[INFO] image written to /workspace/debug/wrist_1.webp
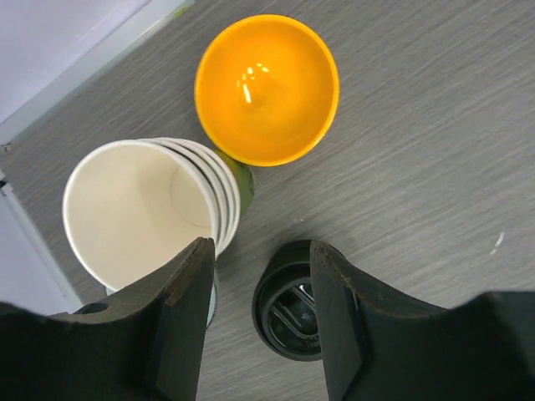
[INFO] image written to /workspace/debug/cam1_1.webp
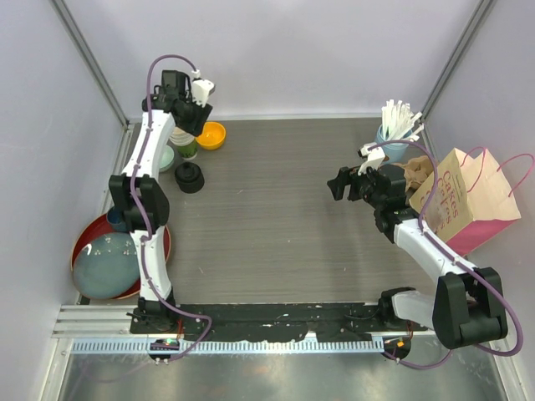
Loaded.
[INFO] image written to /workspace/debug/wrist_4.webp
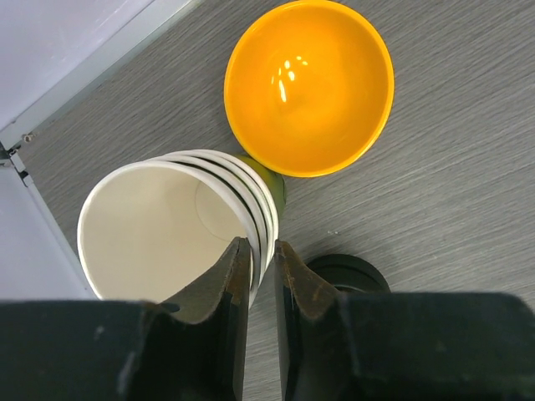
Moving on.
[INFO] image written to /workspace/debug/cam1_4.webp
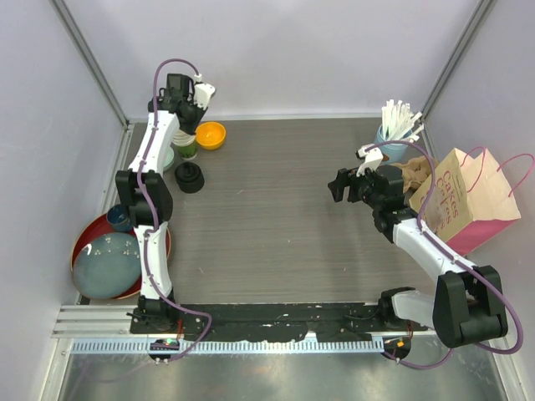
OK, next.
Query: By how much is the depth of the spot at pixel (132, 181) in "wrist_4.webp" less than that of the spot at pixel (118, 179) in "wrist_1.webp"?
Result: 1.6 in
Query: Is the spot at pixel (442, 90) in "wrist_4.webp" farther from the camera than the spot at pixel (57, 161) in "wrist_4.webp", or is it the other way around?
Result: the spot at pixel (57, 161) in "wrist_4.webp"
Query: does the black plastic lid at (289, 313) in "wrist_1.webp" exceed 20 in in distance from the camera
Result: no
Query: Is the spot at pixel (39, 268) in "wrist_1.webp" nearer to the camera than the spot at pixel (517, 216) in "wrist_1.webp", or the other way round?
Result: the spot at pixel (517, 216) in "wrist_1.webp"
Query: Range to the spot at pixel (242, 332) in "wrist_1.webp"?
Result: 14.0 in
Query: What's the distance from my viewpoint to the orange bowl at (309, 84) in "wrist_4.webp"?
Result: 9.8 in
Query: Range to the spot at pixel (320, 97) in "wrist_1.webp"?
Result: 10.2 in
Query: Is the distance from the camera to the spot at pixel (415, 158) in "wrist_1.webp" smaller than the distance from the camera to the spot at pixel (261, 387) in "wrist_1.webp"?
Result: yes
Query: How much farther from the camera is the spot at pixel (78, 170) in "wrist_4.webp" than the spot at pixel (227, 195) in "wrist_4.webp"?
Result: 8.0 in
